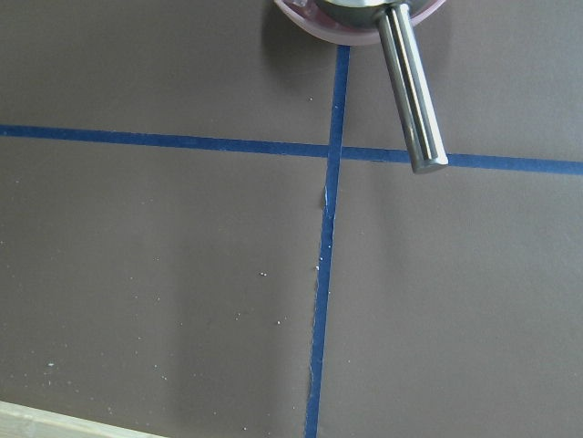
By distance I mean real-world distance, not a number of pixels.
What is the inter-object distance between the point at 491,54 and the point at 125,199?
320 millimetres

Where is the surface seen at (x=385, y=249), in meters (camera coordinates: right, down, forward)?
(0.075, 0.026, 0.340)

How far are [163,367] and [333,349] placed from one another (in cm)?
14.6

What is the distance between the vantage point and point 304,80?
1.126 feet

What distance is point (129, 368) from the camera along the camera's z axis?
1.193 ft

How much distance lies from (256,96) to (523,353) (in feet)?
0.973

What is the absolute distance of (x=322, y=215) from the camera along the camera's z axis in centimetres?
34.4

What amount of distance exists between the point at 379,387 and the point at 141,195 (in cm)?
25.4

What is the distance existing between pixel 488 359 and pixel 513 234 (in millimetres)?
101

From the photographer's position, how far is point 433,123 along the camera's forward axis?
8.93 inches

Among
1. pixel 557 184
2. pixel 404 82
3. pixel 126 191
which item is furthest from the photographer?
pixel 126 191

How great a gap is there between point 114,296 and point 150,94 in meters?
0.175

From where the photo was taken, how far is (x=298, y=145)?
1.131 ft

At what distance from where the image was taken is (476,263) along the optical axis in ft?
1.094

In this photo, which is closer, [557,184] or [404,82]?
[404,82]

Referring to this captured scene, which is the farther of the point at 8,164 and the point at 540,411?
the point at 8,164

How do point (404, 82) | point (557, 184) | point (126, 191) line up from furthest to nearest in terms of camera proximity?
point (126, 191) > point (557, 184) > point (404, 82)

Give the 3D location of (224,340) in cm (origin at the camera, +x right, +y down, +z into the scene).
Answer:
(-5.7, 10.4, 35.5)

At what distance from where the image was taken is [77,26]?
36.1cm

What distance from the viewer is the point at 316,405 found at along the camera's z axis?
1.142 ft

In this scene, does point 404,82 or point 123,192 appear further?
point 123,192

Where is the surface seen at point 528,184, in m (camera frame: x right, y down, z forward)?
(0.184, -0.026, 0.328)

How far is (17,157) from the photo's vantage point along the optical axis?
36.9cm
